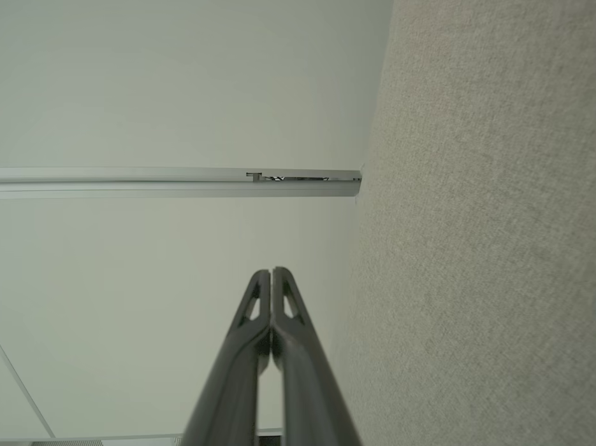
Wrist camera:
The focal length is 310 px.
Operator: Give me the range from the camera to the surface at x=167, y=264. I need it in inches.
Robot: ~28.1 in
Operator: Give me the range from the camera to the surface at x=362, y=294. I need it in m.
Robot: ~0.342 m
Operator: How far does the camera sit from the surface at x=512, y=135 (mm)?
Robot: ~163 mm
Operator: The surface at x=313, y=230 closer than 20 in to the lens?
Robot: no
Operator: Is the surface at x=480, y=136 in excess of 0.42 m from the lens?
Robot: no
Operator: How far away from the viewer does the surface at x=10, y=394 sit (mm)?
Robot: ~774 mm
